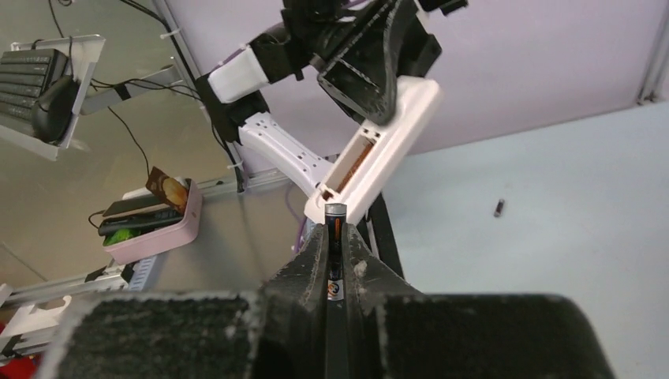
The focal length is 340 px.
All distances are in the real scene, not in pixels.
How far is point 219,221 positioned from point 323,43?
560 millimetres

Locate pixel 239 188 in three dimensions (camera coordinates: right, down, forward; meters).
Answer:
(-0.245, -0.007, 0.851)

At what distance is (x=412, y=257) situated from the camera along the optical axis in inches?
22.95

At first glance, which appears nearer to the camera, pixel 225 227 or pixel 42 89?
pixel 42 89

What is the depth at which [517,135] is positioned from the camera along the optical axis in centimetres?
78.3

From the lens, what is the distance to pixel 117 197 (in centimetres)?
93.9

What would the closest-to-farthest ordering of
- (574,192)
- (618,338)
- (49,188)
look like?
1. (618,338)
2. (574,192)
3. (49,188)

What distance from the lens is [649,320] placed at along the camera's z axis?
42.6 cm

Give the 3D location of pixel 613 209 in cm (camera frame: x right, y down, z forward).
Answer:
(46.5, 3.1, 56.5)

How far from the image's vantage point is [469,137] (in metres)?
0.871

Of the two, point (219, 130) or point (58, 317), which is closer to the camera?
point (219, 130)

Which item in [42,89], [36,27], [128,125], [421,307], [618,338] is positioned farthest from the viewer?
[128,125]

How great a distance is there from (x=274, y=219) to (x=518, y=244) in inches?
18.60

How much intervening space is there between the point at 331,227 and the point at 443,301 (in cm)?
10.1

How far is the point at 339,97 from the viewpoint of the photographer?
0.266 m

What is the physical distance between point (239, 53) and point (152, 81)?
36.1 centimetres

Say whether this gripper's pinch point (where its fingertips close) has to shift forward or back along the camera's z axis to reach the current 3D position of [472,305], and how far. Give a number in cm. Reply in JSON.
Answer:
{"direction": "back", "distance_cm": 11.6}

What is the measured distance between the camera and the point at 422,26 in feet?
0.969

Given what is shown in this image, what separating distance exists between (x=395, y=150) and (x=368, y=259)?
0.140 meters

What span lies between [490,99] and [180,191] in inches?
29.78

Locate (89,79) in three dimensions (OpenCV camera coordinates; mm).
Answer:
(-369, -167, 500)

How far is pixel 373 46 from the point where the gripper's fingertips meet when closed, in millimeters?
182

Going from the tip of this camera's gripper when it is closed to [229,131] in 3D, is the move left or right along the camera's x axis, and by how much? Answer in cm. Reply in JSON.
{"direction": "left", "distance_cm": 18.6}

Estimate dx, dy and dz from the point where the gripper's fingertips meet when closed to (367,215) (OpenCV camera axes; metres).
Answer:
(0.061, 0.033, 0.534)

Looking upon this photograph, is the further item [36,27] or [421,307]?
[36,27]

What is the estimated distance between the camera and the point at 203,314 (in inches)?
1.29

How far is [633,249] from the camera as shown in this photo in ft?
1.649
